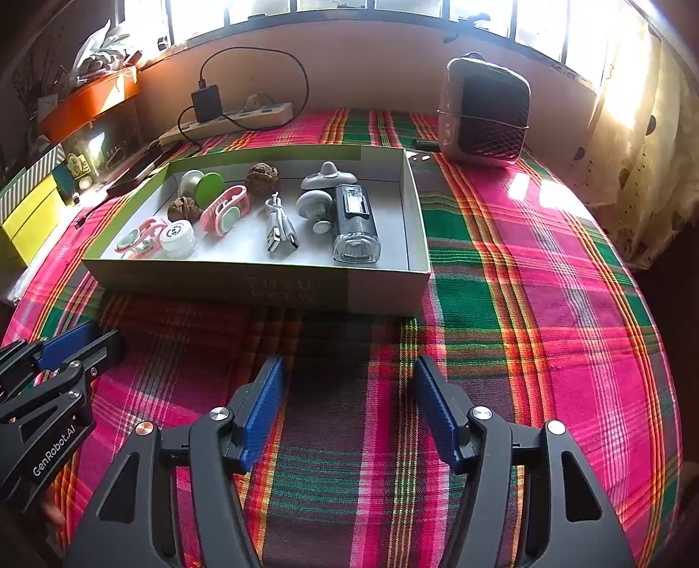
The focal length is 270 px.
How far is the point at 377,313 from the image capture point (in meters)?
0.140

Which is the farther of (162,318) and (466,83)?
(466,83)

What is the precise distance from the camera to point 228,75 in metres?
0.366

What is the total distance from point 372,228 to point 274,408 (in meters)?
0.113

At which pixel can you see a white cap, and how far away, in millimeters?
(177,239), 156 millimeters

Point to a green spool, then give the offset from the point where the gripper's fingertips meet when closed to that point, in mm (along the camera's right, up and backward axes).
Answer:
[202,187], offset (-120, 123, -56)

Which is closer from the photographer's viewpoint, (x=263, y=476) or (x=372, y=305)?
(x=263, y=476)

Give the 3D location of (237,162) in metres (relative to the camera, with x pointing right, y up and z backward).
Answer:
(-0.104, 0.123, -0.218)

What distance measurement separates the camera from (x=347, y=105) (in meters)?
0.430

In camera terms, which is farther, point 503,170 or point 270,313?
point 503,170

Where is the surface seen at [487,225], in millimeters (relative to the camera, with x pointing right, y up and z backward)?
(116, 56, -197)

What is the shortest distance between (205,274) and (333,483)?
11.7 cm

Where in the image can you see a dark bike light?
[355,227]

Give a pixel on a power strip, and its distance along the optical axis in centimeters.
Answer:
(225, 124), 35.0 centimeters

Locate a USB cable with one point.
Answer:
(280,227)

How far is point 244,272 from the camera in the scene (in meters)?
0.122

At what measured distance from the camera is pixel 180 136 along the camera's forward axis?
35.2 centimetres

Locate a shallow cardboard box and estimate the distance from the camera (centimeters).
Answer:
[258,282], 12.7 centimeters

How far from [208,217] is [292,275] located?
4.41 inches

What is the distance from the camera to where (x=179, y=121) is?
0.329m

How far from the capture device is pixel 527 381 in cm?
11.6

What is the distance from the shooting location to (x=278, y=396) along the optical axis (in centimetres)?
10.9

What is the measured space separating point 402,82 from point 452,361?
503 millimetres
